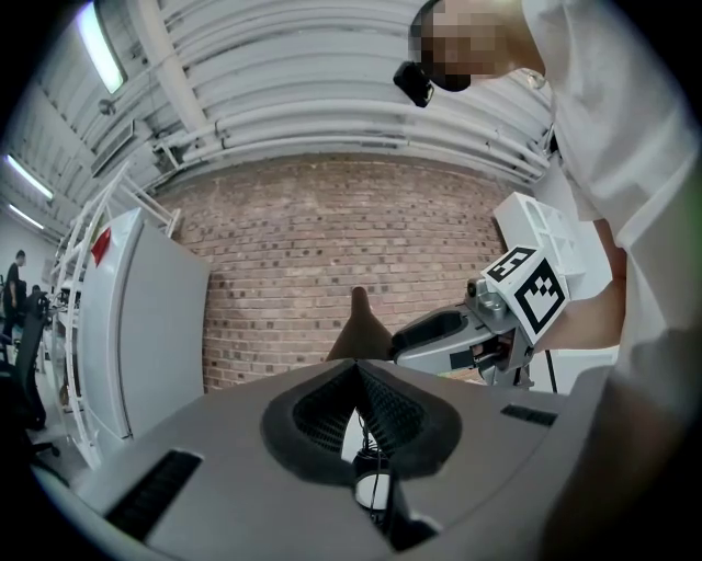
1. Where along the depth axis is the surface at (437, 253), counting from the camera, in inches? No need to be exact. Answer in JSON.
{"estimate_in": 40}
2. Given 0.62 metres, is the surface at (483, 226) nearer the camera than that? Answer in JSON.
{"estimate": false}
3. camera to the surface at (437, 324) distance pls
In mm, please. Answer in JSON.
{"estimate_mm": 209}
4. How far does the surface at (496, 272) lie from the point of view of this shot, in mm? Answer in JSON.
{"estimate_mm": 162}
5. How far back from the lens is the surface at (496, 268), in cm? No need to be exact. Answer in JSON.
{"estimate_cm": 17}
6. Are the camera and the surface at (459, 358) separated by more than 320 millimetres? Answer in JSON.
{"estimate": false}
